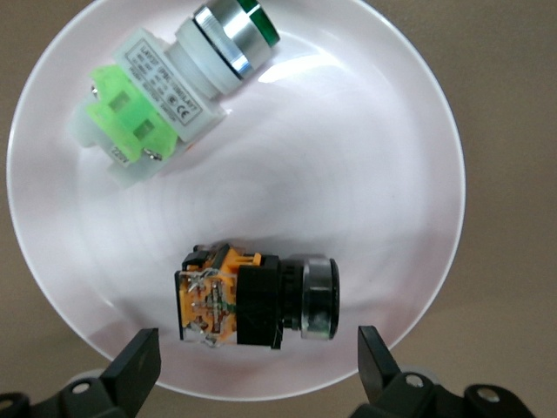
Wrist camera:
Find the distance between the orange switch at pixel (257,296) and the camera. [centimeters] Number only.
13.9
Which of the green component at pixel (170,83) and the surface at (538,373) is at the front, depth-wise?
green component at pixel (170,83)
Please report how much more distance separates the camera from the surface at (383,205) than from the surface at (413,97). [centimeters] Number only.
2.2
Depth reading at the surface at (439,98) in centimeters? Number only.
12.4
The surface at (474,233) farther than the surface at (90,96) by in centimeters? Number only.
4.2
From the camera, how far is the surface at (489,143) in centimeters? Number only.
14.6
